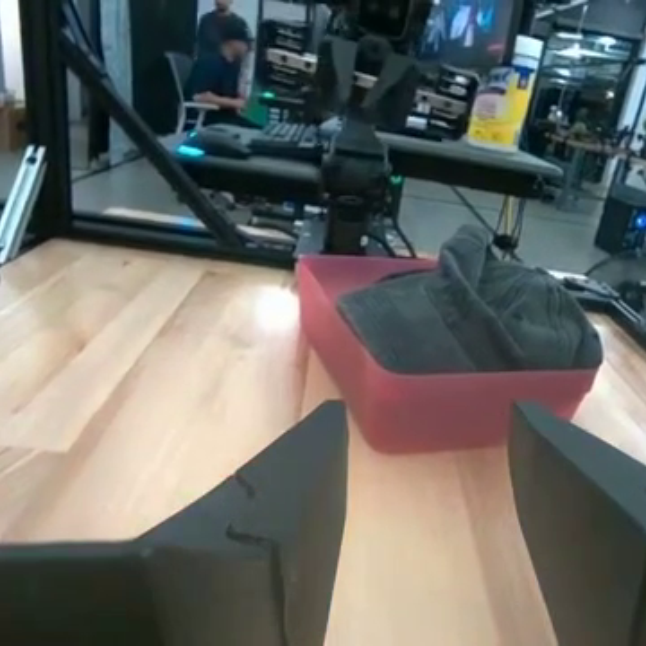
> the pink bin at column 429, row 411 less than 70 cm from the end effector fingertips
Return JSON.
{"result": true}
